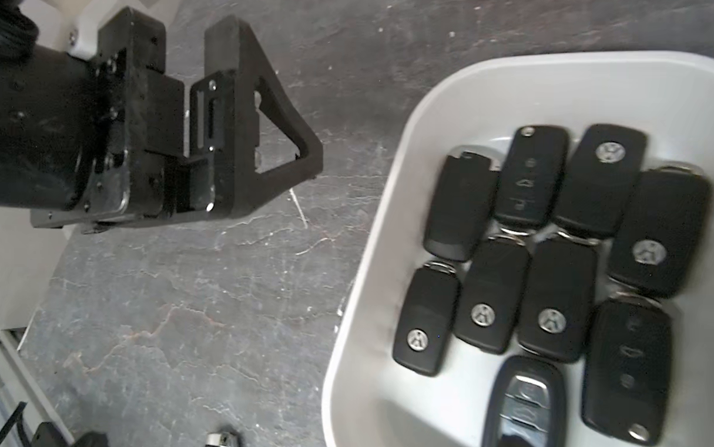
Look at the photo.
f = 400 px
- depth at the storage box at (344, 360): 23.3 centimetres
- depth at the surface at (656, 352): 21.4 centimetres
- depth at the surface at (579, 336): 22.9 centimetres
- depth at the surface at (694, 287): 22.3 centimetres
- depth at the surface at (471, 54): 33.6 centimetres
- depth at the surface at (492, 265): 25.9 centimetres
